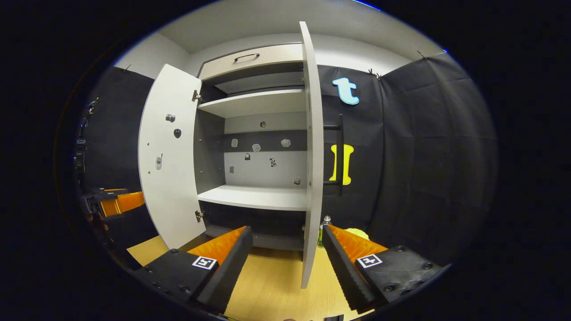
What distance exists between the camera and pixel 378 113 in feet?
1.374

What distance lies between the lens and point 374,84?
0.431 m

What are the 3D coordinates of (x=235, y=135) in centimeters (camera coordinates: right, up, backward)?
(-17.3, 10.8, -45.3)

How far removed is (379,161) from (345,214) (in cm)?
23.9

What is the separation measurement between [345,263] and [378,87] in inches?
26.32

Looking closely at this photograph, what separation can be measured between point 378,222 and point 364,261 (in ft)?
1.513

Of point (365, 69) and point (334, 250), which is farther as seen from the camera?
point (365, 69)

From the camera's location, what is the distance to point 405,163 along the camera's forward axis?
0.331m

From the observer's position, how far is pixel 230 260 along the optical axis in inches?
2.84

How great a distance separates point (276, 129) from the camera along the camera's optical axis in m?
0.443

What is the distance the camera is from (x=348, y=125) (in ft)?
1.378

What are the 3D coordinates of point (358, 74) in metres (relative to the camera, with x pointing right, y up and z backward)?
(0.311, 0.437, -0.442)

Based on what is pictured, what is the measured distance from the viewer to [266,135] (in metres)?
0.443

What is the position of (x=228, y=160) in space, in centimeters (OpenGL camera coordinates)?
(-19.9, 1.5, -45.9)

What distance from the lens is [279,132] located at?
0.441 meters

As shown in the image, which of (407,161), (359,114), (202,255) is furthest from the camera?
(359,114)

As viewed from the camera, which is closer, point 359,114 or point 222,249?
point 222,249

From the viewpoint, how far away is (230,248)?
0.294ft

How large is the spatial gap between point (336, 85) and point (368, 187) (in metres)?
0.430

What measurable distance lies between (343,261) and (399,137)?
0.473 metres

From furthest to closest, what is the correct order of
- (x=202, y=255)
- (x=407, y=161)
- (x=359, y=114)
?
(x=359, y=114) > (x=407, y=161) > (x=202, y=255)

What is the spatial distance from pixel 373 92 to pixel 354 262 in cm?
61.5

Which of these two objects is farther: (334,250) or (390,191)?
(390,191)
